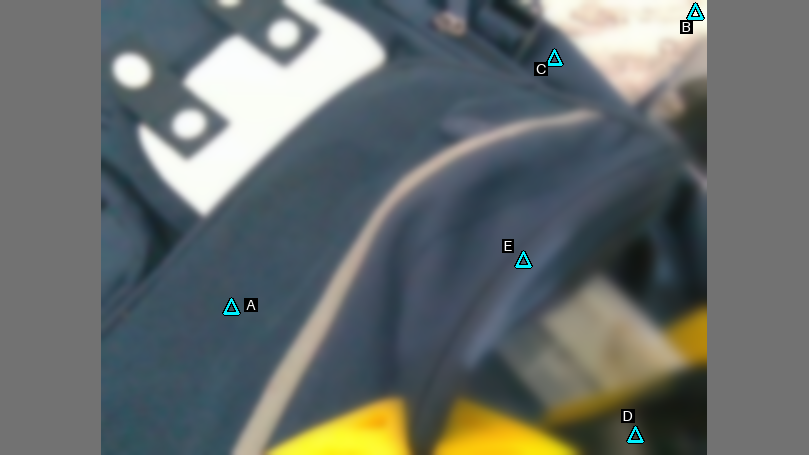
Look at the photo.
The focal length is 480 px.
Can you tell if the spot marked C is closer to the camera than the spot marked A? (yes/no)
no

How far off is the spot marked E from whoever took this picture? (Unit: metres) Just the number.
0.080

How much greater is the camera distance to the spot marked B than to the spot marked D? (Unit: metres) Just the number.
0.238

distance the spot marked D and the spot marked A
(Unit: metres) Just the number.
0.132

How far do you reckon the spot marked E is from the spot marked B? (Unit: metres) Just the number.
0.351

